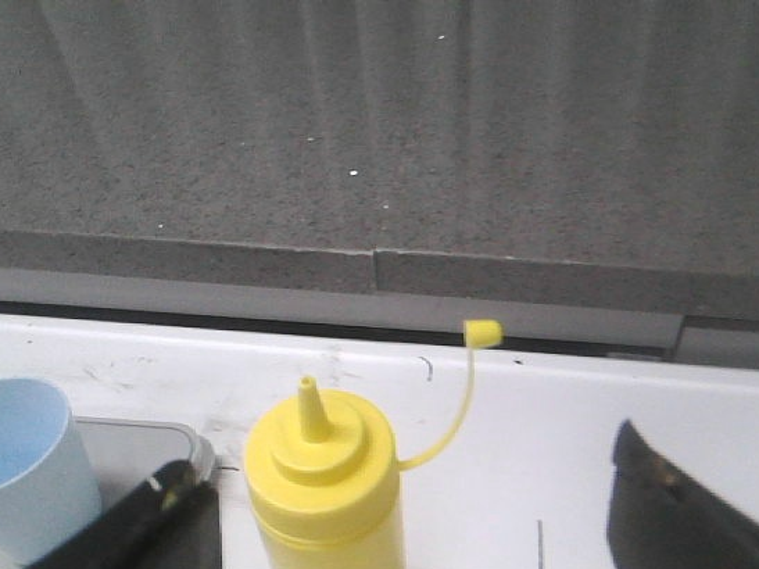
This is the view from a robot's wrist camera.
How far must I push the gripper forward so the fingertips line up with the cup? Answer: about 0.173 meters
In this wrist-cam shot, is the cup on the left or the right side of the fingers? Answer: left
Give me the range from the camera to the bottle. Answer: about 0.250 meters
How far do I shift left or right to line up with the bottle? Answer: left by 0.030 meters
